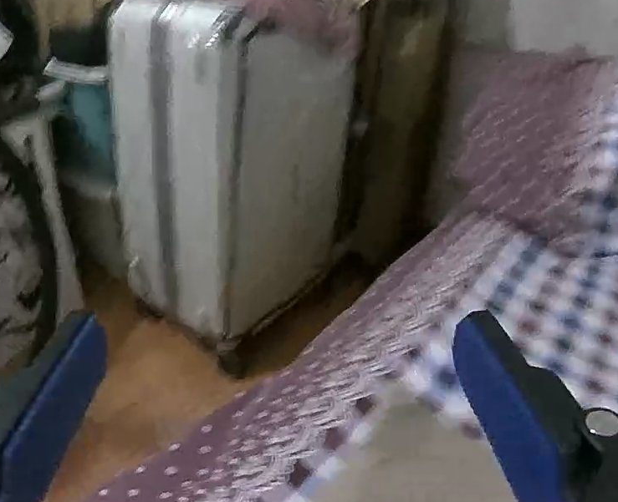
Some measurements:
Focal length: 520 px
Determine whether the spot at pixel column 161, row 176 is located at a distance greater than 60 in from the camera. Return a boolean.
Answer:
False
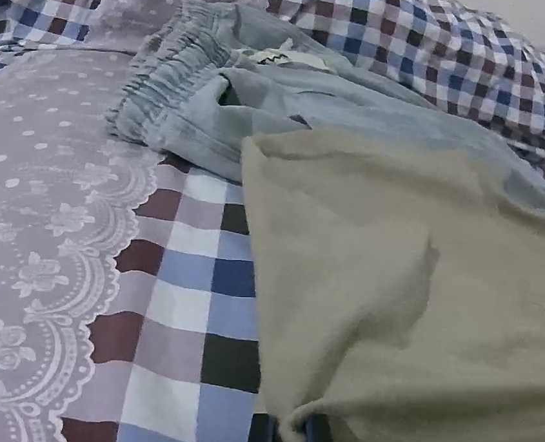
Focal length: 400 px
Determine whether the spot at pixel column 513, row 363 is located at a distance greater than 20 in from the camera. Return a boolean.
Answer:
False
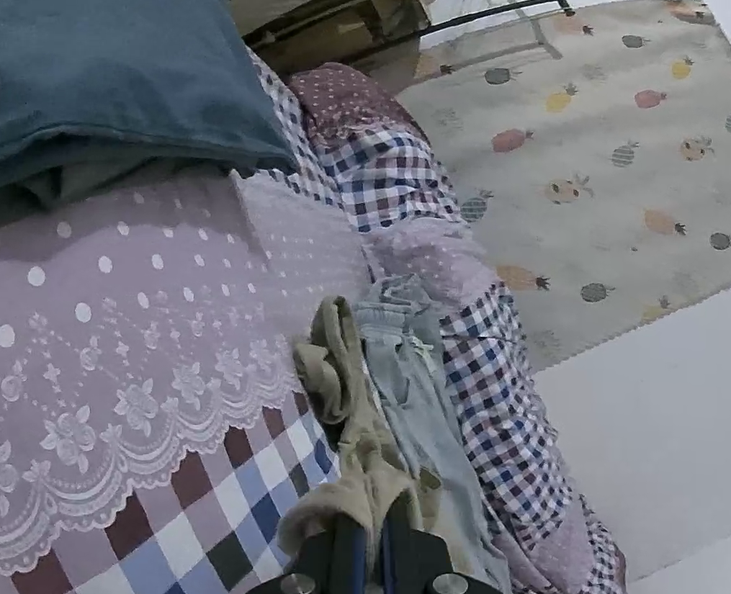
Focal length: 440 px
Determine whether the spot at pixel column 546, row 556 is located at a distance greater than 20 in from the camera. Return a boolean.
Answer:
True
